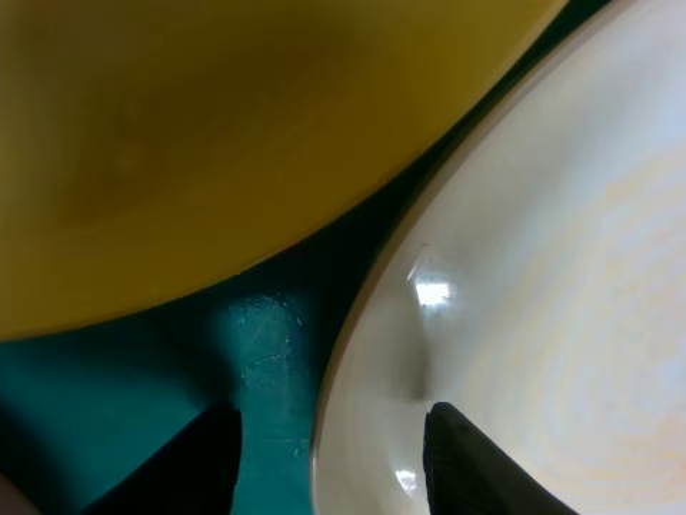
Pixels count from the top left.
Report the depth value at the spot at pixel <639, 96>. 79mm
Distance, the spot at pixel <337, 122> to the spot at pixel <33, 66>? 45mm
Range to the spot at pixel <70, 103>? 68mm
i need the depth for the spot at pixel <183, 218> 74mm
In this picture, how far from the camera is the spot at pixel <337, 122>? 73mm
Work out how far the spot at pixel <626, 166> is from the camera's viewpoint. 85mm
